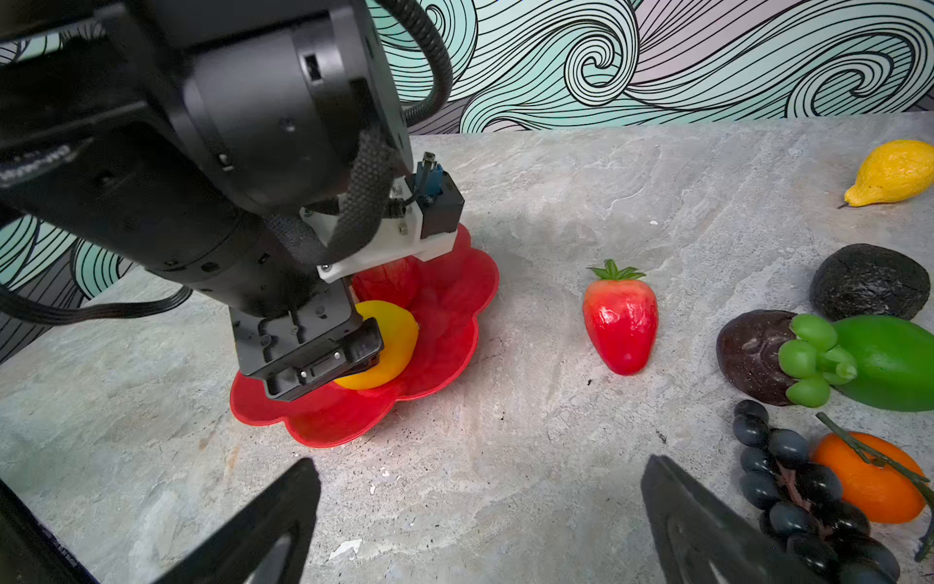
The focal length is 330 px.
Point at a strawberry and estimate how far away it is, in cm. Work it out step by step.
Position in the image: (620, 307)
Endpoints: (611, 370), (628, 267)
Apparent span = sqrt((628 - 611)^2 + (370 - 267)^2) = 104 px
Physical span: about 8.2 cm
Depth = focal length * physical span / apparent span = 330 * 8.2 / 104 = 26.0 cm
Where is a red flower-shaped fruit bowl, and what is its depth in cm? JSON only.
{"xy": [445, 288], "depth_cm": 36.0}
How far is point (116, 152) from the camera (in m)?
0.095
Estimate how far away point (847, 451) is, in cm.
18.0
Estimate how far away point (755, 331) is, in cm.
21.6
